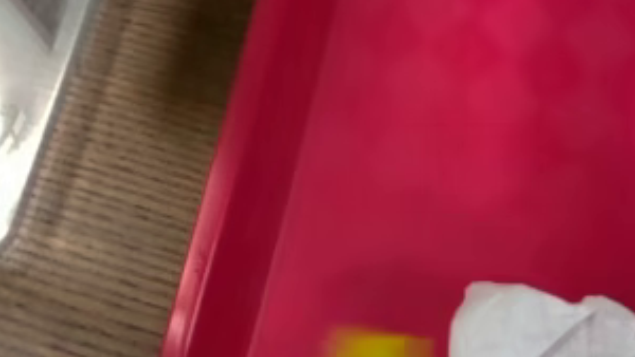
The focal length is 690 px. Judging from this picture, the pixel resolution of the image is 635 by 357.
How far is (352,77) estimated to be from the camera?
151 millimetres

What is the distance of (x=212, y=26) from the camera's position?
0.154 meters

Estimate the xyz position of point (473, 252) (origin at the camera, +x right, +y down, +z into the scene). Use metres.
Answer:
(0.032, 0.015, 0.144)

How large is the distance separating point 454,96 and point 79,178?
8.3 cm

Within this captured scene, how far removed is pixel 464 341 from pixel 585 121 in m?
0.061

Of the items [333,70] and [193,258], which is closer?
[193,258]

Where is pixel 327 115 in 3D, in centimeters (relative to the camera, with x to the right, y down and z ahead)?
(0.2, -1.3, 14.8)

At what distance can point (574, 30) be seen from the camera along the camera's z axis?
0.154 m

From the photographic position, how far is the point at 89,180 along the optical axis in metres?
0.146

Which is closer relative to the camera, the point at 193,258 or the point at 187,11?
the point at 193,258

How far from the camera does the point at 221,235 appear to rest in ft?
0.421

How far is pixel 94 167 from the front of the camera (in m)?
0.147

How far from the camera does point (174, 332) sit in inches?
4.88

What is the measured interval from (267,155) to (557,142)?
61 mm

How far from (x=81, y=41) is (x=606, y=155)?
0.116m

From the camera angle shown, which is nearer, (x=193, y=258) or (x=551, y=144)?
(x=193, y=258)

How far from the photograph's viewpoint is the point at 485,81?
15.1 centimetres

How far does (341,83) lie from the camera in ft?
0.492

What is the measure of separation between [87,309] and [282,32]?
70 millimetres

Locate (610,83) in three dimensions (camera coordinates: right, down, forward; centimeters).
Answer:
(6.2, -2.0, 15.2)

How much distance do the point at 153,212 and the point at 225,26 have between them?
4.5 centimetres
